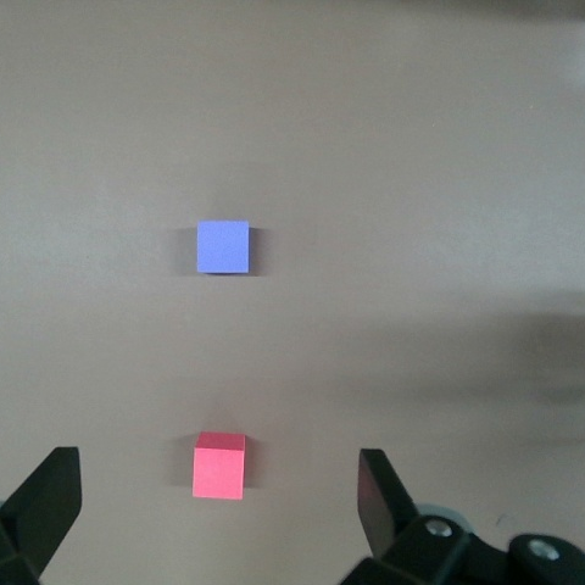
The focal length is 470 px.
Estimate the distance from the camera to the pinkish-red cube at (218,451). (Unit: cm)
It's about 56.9 centimetres away.
Estimate the distance from the camera to the purple-blue cube at (222,240). (Unit: cm)
It's about 55.6 centimetres away.
Which way should I jog the tool to line it up with the pinkish-red cube at (218,451), left or right?
Looks like left.
What vertical jog, in the tool frame, puts the fingertips in line with the purple-blue cube at (222,240), in cm?
The purple-blue cube at (222,240) is 9.4 centimetres up.
